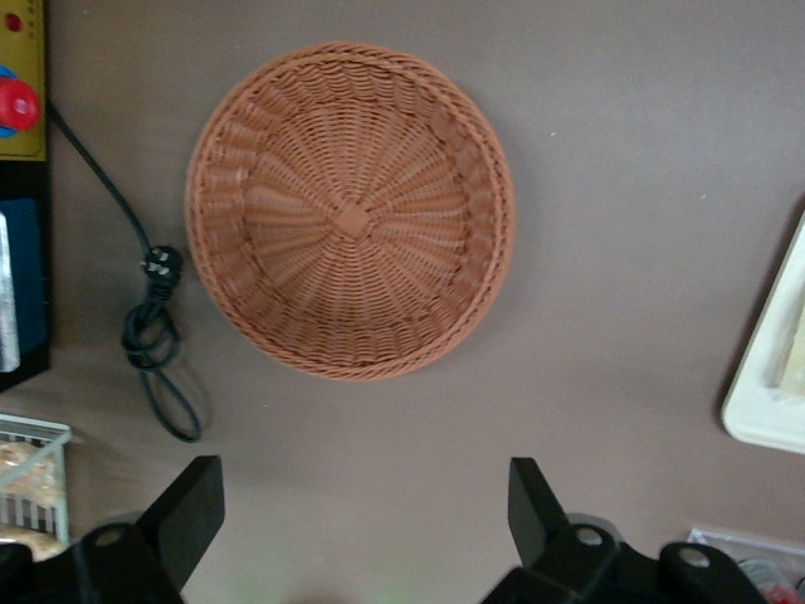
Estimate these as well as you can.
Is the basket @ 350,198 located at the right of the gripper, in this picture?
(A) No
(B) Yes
A

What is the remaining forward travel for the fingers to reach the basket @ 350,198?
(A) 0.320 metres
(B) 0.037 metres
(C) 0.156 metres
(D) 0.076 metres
A

